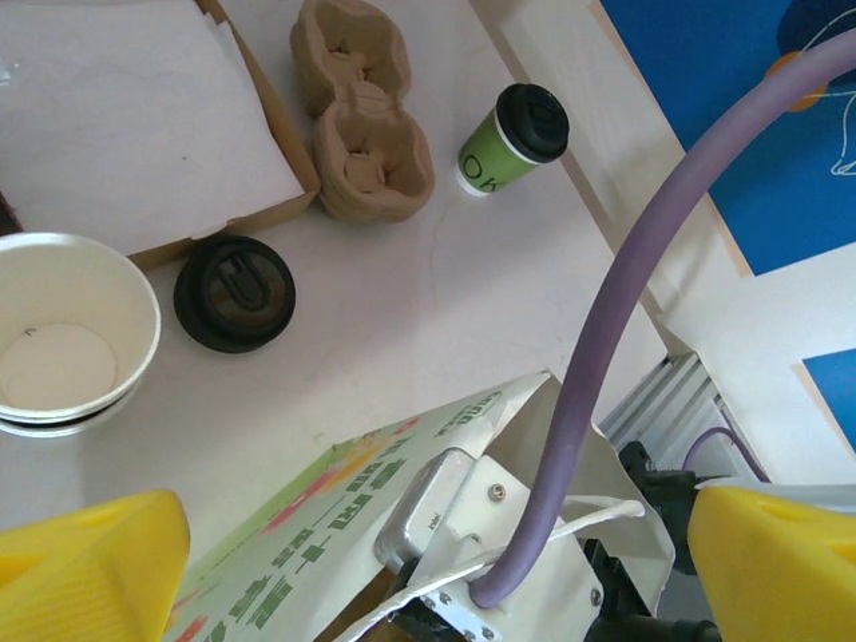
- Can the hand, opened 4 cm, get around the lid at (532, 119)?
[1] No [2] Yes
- 1
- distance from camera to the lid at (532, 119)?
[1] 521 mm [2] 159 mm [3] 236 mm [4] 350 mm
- 1
